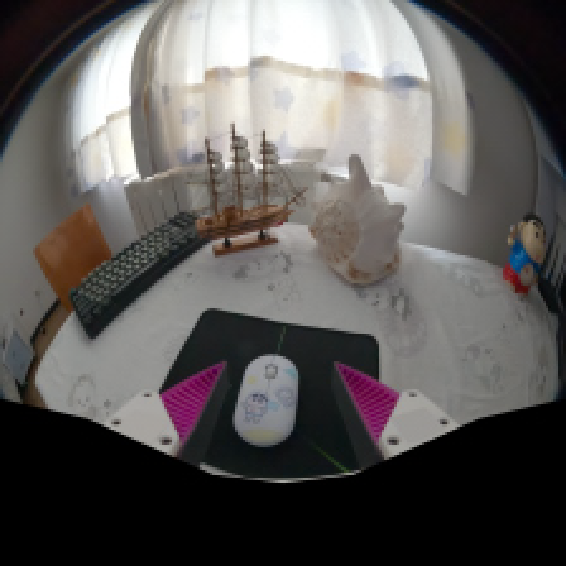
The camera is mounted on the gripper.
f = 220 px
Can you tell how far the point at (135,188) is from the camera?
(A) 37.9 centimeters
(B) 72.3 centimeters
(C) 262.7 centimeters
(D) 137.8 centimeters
B
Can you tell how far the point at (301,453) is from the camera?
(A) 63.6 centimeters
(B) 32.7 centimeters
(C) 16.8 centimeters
C
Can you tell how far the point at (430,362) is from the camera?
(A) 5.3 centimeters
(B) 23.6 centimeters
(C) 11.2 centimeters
B
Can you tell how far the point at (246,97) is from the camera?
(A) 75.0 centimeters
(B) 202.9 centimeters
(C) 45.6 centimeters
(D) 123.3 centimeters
C
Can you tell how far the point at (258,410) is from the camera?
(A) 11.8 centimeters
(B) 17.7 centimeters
B
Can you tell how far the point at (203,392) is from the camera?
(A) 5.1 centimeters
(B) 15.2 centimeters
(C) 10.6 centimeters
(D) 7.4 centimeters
C
